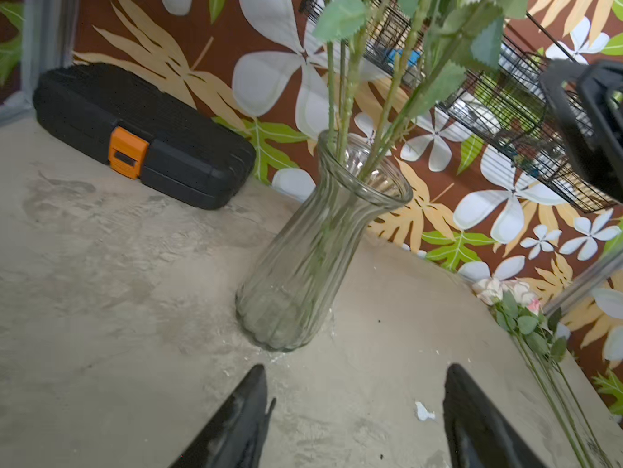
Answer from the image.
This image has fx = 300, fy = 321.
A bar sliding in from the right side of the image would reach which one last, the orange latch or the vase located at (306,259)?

the orange latch

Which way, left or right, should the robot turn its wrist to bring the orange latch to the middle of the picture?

left

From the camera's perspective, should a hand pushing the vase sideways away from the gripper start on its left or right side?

right

